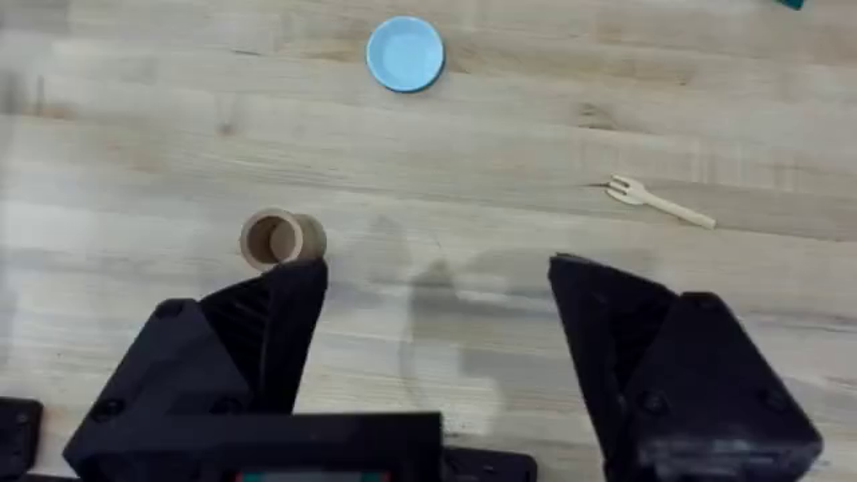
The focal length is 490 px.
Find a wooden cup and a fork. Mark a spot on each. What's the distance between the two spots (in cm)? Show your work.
Wooden cup: pixel (279, 240), depth ≈ 47.8 cm
Fork: pixel (659, 201), depth ≈ 49.8 cm
Gap across the image ≈ 38.2 cm
Depth gap = 49.8 - 47.8 = 2.0 cm
Straight-line distance = sqrt(gap across the image^2 + depth gap^2) = sqrt(38.2^2 + 2.0^2) = 38.3 cm
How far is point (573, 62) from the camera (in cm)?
51.3
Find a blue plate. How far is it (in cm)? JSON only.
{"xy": [406, 54], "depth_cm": 50.9}
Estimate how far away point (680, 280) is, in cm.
49.7
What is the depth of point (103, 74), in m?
0.52
